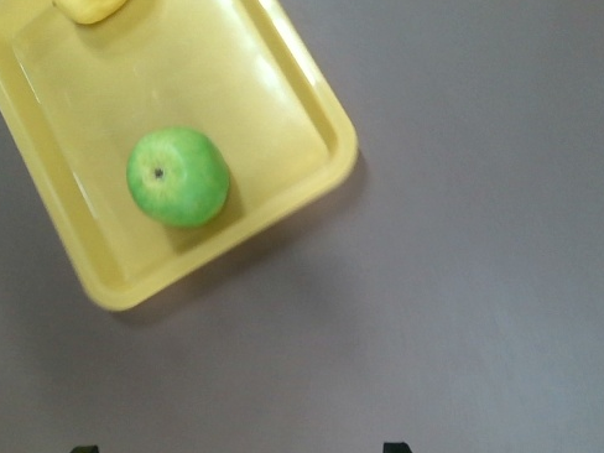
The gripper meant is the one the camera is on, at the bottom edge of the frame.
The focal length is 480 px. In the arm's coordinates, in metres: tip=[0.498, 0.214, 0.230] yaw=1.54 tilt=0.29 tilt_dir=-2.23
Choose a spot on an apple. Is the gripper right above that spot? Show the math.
Apple: at (178, 173)
Spot straight below the gripper: (327, 365)
Error right in the picture ≈ -0.095 m
Error up in the picture ≈ 0.146 m
Picture right, in the arm's axes = (cos(yaw), sin(yaw)) = (cos(1.54), sin(1.54)) = (0.031, 1.000)
Picture up, in the arm's axes = (-sin(yaw), cos(yaw)) = (-1.000, 0.031)
Move = error right × picture right + error up × picture up = -0.095 × (0.031, 1.000) + 0.146 × (-1.000, 0.031) = (-0.149, -0.090) m
New position = tip + move = (0.498, 0.214) + (-0.149, -0.090) = (0.349, 0.124) m
Distance to move = √((-0.149)² + (-0.090)²) = 0.174 m
Lined up (within 0.02 m)? 0.174 ≥ 0.02, so no
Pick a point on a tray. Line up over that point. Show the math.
Tray: at (206, 56)
Spot straight below the gripper: (327, 365)
Error right in the picture ≈ -0.099 m
Error up in the picture ≈ 0.270 m
Picture right, in the arm's axes = (cos(yaw), sin(yaw)) = (cos(1.54), sin(1.54)) = (0.031, 1.000)
Picture up, in the arm's axes = (-sin(yaw), cos(yaw)) = (-1.000, 0.031)
Move = error right × picture right + error up × picture up = -0.099 × (0.031, 1.000) + 0.270 × (-1.000, 0.031) = (-0.273, -0.091) m
New position = tip + move = (0.498, 0.214) + (-0.273, -0.091) = (0.225, 0.123) m
Distance to move = √((-0.273)² + (-0.091)²) = 0.288 m
Already lined up (within 0.02 m)? 0.288 ≥ 0.02, so no
